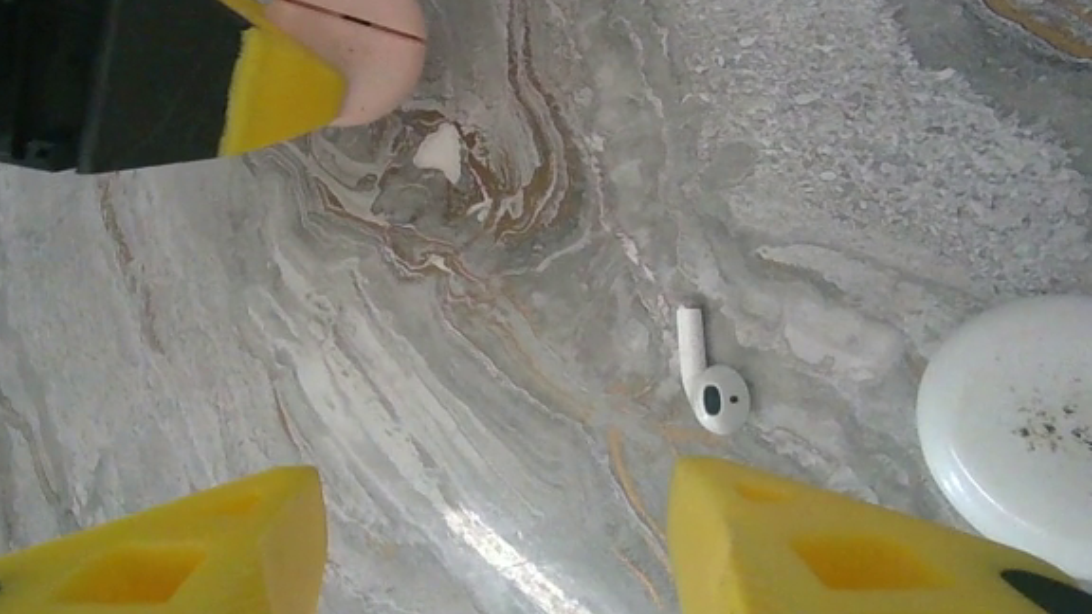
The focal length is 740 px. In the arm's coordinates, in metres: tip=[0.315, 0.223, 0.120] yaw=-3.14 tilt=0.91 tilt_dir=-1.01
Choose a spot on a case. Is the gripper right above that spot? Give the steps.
Case: pixel (357, 36)
Going straight down, the gripper lands at: (740, 464)
Error right in the image ≈ -0.081 m
Error up in the image ≈ 0.119 m
Image right, in the arm's axes = (cos(yaw), sin(yaw)) = (cos(-3.14), sin(-3.14)) = (-1.000, -0.002)
Image up, in the arm's axes = (-sin(yaw), cos(yaw)) = (0.002, -1.000)
Move = error right × image right + error up × image up = -0.081 × (-1.000, -0.002) + 0.119 × (0.002, -1.000) = (0.081, -0.119) m
Target = tip + move = (0.315, 0.223) + (0.081, -0.119) = (0.396, 0.104) m
Distance to move = √(0.081² + (-0.119)²) = 0.144 m
Lined up (within 0.02 m)? 0.144 ≥ 0.02, so no
